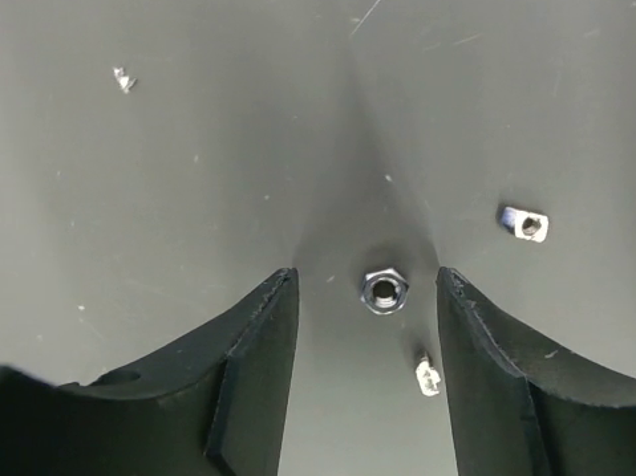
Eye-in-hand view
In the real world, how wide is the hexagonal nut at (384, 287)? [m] 0.014
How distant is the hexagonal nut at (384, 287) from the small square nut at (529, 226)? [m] 0.046
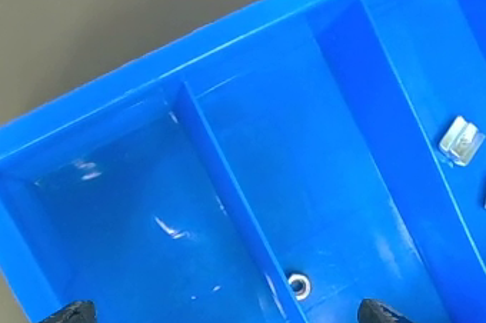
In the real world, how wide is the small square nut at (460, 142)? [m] 0.020
